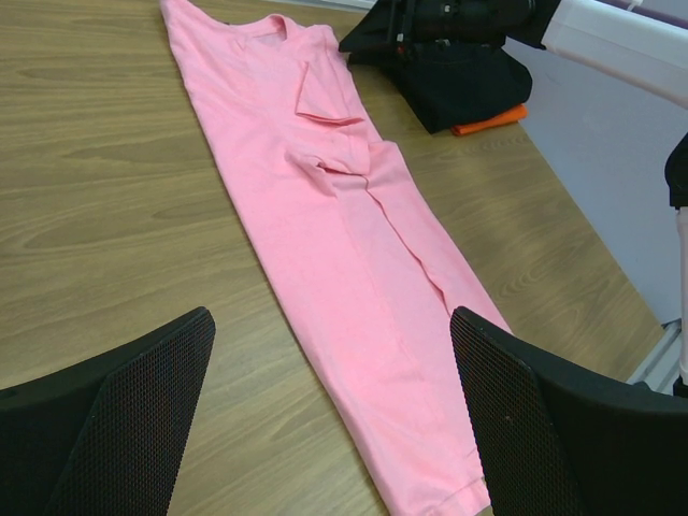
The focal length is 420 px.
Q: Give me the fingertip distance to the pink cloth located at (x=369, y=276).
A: 0.30 m
